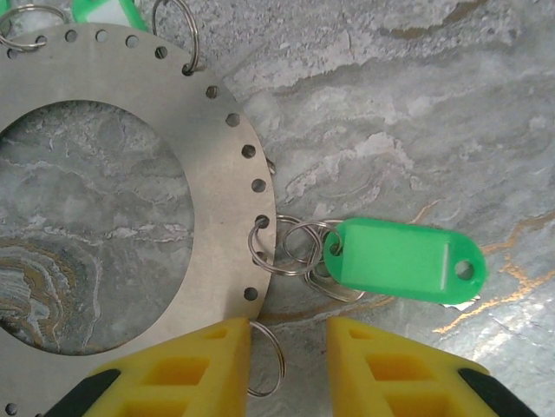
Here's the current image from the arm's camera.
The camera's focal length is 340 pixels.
Measured from the camera, the green key seen at x=399, y=261 is 103 mm away.
Judging from the image, the green key seen at x=399, y=261 is about 51 mm long.
Side to side, the width of the green key seen at x=399, y=261 is about 22 mm.
